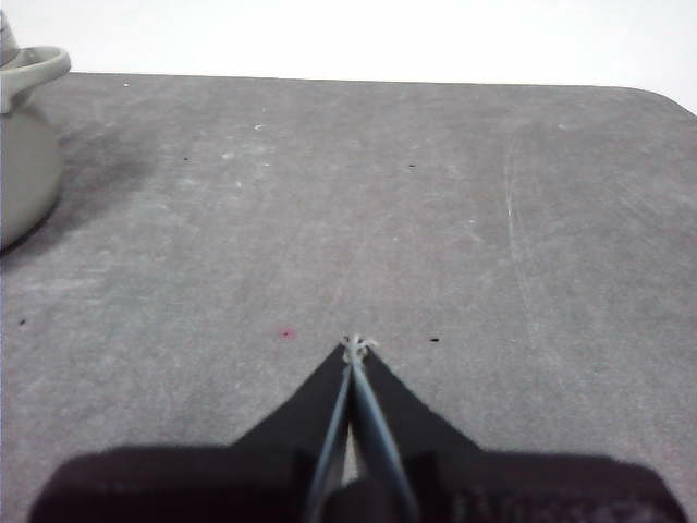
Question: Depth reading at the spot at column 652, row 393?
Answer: 26.2 centimetres.

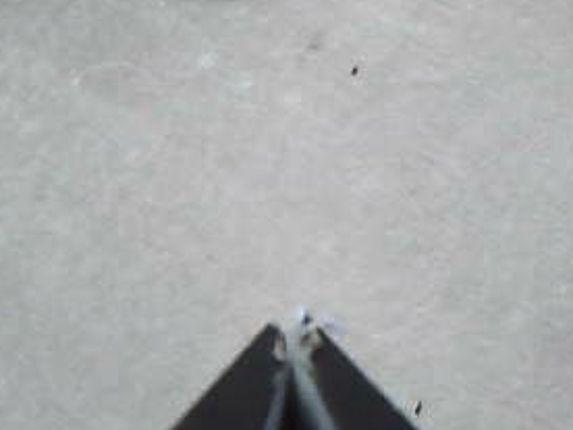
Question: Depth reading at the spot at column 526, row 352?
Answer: 42.9 centimetres.

